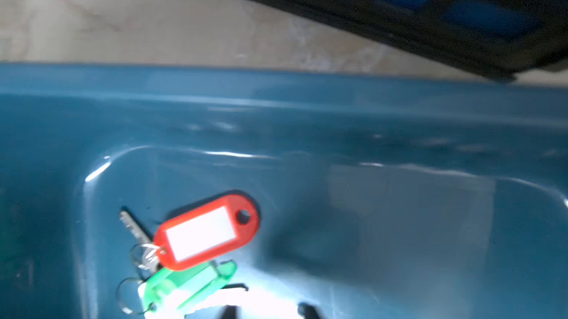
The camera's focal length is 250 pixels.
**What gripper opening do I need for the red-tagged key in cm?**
2.3 centimetres

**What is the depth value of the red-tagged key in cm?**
11.3 centimetres

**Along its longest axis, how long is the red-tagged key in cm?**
5.1 centimetres

